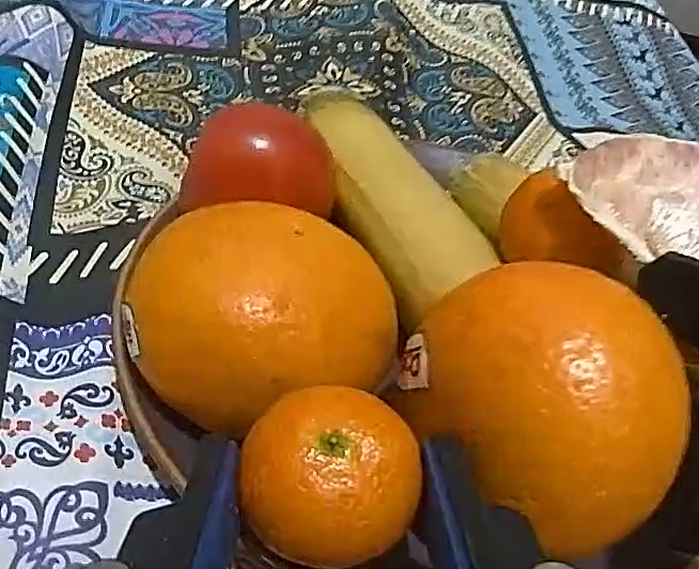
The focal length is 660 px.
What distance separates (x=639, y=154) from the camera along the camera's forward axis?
0.498 ft

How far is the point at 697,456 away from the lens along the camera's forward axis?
0.168 meters

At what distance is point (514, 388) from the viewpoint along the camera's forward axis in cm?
11.6

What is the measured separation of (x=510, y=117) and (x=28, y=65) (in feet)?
0.706

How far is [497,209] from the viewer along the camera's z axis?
209 mm

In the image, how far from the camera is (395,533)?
10.7 centimetres

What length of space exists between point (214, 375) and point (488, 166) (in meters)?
0.131

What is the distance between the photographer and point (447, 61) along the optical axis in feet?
1.036

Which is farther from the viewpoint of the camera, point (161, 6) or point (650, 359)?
point (161, 6)

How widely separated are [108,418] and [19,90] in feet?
0.454

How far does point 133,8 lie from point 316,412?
25.8 cm

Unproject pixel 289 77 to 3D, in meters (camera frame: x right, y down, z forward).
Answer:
(-0.027, -0.093, 0.285)

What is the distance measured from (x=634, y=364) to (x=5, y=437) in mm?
141

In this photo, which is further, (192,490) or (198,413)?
(198,413)

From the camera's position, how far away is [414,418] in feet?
0.432

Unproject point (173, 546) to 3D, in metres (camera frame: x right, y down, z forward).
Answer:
(-0.024, 0.036, 0.083)

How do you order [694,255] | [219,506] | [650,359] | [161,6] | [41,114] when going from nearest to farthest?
[219,506] → [650,359] → [694,255] → [41,114] → [161,6]

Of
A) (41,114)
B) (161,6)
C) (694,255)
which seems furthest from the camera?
(161,6)

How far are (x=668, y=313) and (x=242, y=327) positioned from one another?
9.3 cm

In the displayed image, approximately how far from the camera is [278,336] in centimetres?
13.3

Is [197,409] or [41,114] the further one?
[41,114]

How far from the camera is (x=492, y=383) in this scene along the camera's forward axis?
0.388 ft

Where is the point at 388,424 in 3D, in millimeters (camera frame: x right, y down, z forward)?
(7, 24, 112)
